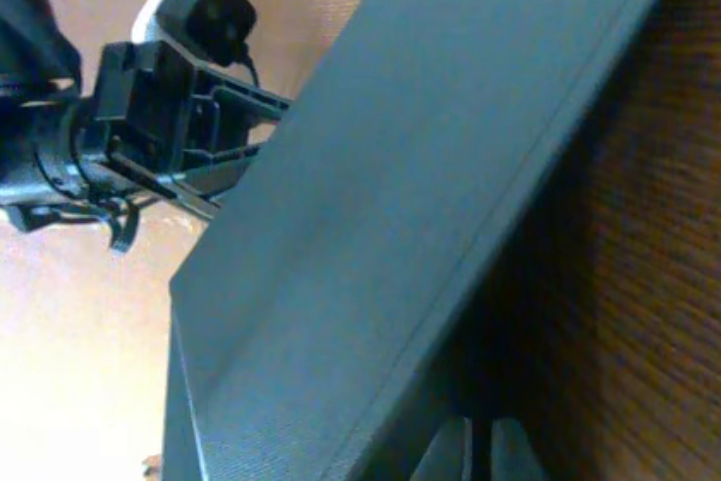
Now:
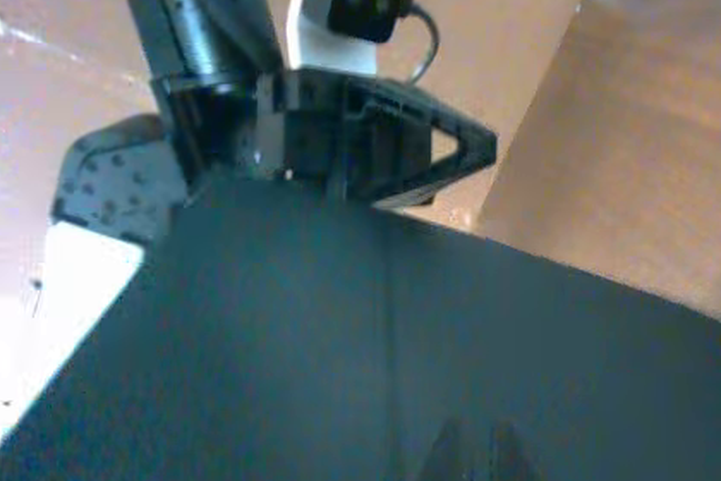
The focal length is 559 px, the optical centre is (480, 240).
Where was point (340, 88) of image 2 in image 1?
moved
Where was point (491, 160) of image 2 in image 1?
moved
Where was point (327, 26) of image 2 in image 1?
moved
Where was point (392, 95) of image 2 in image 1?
moved
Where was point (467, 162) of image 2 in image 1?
moved
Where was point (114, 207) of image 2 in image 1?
out of view
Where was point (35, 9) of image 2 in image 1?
out of view
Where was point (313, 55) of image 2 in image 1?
moved
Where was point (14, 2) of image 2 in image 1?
out of view
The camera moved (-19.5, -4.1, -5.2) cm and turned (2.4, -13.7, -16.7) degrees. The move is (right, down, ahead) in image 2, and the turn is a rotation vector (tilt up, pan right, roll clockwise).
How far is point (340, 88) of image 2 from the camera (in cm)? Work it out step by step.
Same point in image 1: it moved, so can't triangulate
Estimated depth ≈ 26.3 cm
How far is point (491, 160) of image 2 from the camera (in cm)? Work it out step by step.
Same point in image 1: it moved, so can't triangulate
Estimated depth ≈ 24.9 cm
